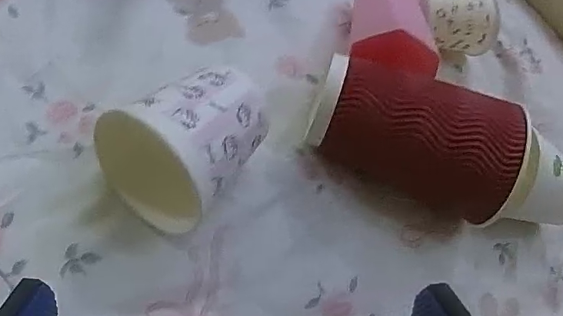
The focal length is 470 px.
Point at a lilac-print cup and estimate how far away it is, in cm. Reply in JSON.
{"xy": [172, 151], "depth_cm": 19.7}
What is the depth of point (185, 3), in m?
0.324
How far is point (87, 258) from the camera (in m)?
0.225
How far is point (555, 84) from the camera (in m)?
0.385
